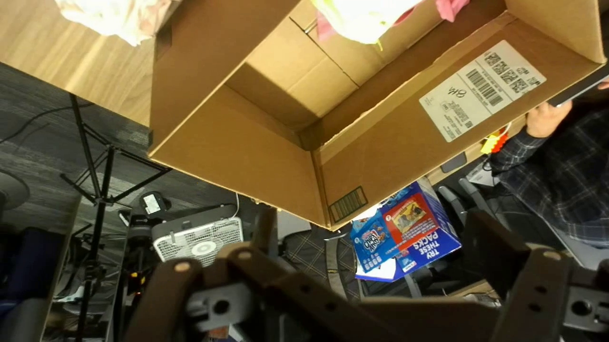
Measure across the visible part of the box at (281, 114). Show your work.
Actual span ≈ 48.4 cm
Opposite edges: (151, 114), (521, 114)
Span in the image = 521 − 151 = 370 px
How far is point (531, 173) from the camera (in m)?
1.033
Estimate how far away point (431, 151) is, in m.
0.539
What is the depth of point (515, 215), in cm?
268.2
